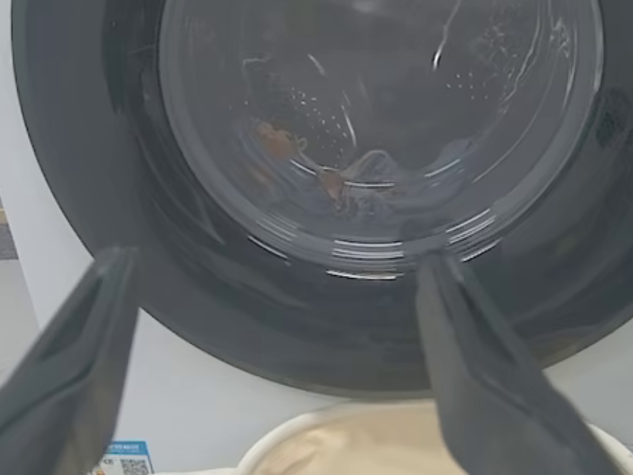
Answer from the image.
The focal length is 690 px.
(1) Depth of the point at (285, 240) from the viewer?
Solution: 21.7 inches
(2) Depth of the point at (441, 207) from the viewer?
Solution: 21.0 inches
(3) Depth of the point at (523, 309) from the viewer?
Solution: 20.0 inches
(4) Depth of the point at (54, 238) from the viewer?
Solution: 22.0 inches
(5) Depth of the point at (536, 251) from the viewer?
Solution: 19.8 inches
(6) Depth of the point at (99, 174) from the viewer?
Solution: 19.6 inches
